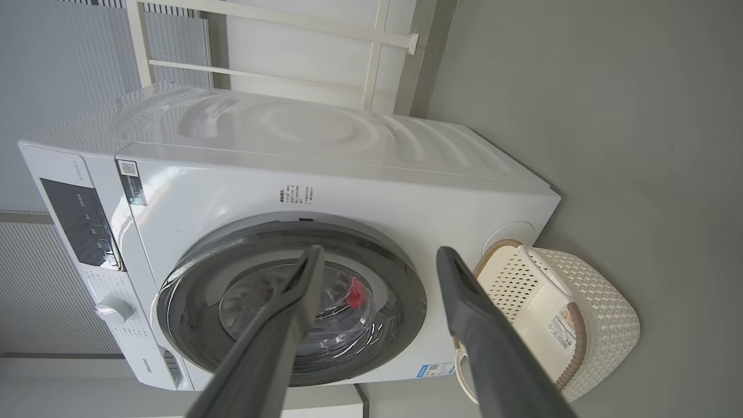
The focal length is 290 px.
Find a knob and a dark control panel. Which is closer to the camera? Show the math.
Knob: at (113, 309), depth ≈ 46.5 cm
Dark control panel: at (82, 226), depth ≈ 39.6 cm
Comparison: 39.6 < 46.5
Closer: dark control panel
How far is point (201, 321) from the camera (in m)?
0.48
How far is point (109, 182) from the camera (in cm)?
36.8
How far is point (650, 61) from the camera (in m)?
0.37
